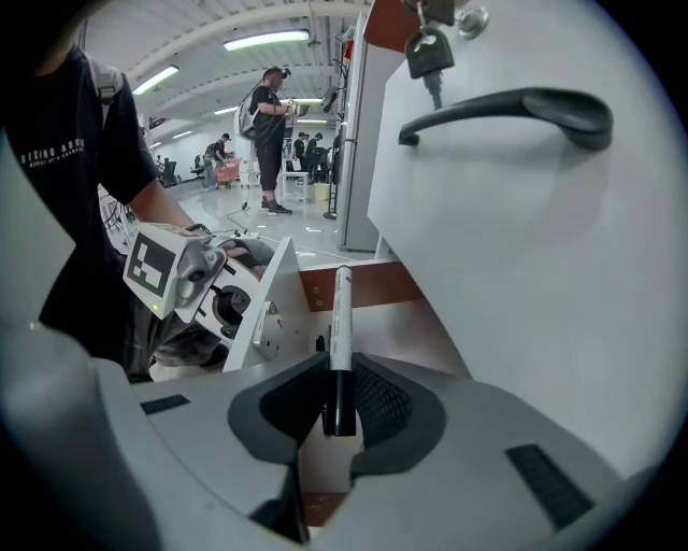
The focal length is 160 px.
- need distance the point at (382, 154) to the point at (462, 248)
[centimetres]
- I'd say 15.3 cm.
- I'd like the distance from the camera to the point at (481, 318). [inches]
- It's 2.0 in away.
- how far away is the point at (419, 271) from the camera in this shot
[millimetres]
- About 95 mm from the camera.
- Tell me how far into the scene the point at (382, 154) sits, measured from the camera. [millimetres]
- Close to 154 mm.
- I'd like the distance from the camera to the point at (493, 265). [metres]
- Close to 0.045 m.
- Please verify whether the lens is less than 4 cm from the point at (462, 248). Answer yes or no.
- No.
